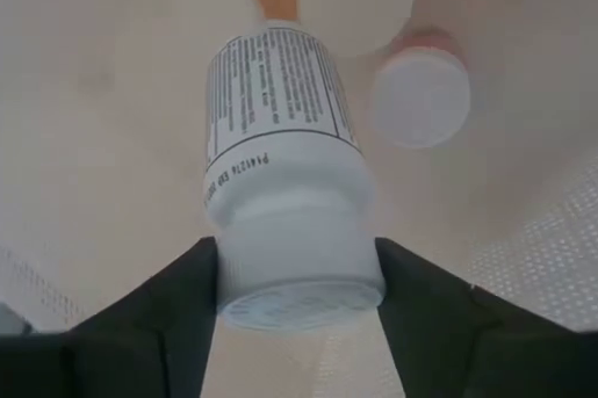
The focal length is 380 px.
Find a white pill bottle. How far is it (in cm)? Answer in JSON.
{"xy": [288, 181], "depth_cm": 8.7}
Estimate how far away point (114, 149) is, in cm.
34.0
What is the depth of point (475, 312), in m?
0.061
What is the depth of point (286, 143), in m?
0.090
